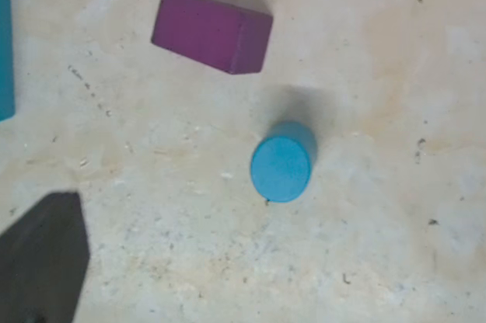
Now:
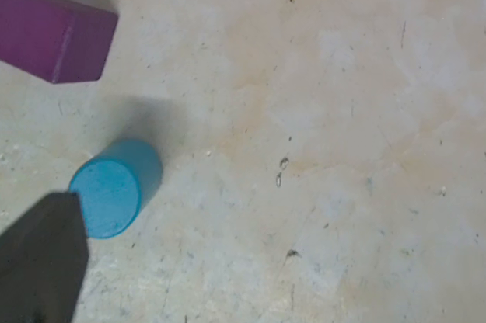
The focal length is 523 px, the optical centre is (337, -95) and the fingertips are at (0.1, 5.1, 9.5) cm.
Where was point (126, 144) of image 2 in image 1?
[287, 126]
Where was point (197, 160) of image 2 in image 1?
[346, 140]
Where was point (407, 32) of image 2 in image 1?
out of view
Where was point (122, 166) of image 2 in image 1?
[293, 142]
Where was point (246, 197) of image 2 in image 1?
[390, 173]
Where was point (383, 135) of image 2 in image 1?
out of view
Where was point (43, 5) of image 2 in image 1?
[215, 8]
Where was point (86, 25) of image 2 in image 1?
[249, 25]
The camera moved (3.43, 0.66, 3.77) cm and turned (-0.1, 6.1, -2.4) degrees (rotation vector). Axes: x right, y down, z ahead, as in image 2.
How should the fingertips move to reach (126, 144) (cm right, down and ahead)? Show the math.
In image 1: (287, 126)
Lens distortion: small
Corrected for the turn = (287, 126) rotated by (0.1, -6.1, 2.4) degrees = (221, 125)
Shift in x = 221 - 126 = 95 px
Pixels from centre = 221 - 337 = -116 px
Depth = (focal length * move right - pixels from centre * move ahead) / shift = (523 * 3.43 - (-116) * 3.77) / 95 = (1793.89 - (-437.32)) / 95 = 2231.21 / 95 = 23.5 cm
Right of the camera: about -9.5 cm
Down from the camera: about 10.0 cm
Offset = (right, down, depth) - fingertips = (-9.5, 10.0, 23.5) - (0.1, 5.1, 9.5) = (-9.6, 4.9, 14.0) cm
Between the fingers? no
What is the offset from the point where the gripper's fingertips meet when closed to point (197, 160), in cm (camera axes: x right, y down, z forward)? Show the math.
In image 1: (346, 140)
Lens distortion: small
Corrected for the turn = (346, 140) rotated by (0.1, -6.1, 2.4) degrees = (280, 139)
Shift in x = 280 - 197 = 83 px
Pixels from centre = 280 - 337 = -57 px
Depth = (focal length * move right - pixels from centre * move ahead) / shift = (523 * 3.43 - (-57) * 3.77) / 83 = (1793.89 - (-214.89)) / 83 = 2008.78 / 83 = 24.2 cm
Right of the camera: about -6.5 cm
Down from the camera: about 10.9 cm
Offset = (right, down, depth) - fingertips = (-6.5, 10.9, 24.2) - (0.1, 5.1, 9.5) = (-6.6, 5.8, 14.7) cm
Between the fingers? no
